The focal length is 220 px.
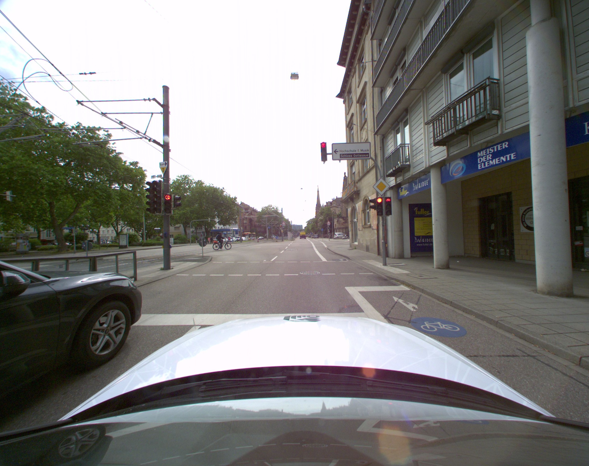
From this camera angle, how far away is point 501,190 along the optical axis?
9.74 metres

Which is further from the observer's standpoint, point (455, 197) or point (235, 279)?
point (455, 197)

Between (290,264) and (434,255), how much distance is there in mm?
6149

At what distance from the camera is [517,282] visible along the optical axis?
5748mm

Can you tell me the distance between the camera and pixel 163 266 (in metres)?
10.6

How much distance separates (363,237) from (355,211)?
3605 millimetres

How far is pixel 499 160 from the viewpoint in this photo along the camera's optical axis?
6.11 m

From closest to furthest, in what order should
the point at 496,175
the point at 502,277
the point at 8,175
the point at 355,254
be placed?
the point at 502,277, the point at 496,175, the point at 355,254, the point at 8,175

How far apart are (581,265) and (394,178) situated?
7198 mm

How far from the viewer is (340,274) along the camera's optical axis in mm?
8063

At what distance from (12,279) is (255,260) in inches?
436

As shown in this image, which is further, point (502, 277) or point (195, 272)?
point (195, 272)

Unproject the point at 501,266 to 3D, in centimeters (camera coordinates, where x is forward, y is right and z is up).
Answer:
(818, 753, -128)

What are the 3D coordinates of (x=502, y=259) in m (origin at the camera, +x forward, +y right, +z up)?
(10.19, 9.44, -1.24)

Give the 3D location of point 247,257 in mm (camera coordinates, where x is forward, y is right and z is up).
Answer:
(15013, -3484, -1724)

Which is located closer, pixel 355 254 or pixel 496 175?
pixel 496 175

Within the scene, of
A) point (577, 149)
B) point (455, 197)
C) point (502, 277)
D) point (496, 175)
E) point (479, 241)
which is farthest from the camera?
point (455, 197)

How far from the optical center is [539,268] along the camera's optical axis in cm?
478

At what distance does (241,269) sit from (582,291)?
9700 millimetres

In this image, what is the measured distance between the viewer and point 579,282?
5.54 m

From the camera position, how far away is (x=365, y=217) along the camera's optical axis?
1667 cm

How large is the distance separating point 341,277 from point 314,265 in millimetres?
3156

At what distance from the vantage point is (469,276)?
6607mm
